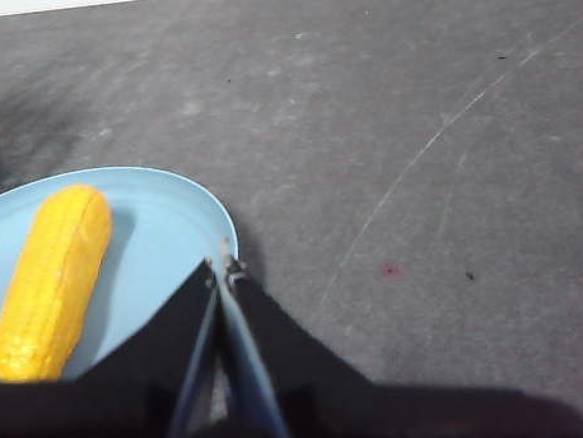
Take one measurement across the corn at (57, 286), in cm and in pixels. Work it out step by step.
Physical size ≈ 4.0 cm
Edge pixels: (13, 273), (91, 297)
Apparent size = sqrt((91 - 13)^2 + (297 - 273)^2) = 82 px
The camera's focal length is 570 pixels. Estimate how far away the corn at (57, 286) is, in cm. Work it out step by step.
Distance from the camera = focal length * physical size / apparent size = 570 * 4.0 / 82 = 27.8 cm
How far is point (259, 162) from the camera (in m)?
0.400
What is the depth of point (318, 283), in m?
0.292
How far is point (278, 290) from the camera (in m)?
0.293
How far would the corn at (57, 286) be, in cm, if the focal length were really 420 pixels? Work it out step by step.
Distance from the camera = focal length * physical size / apparent size = 420 * 4.0 / 82 = 20.5 cm
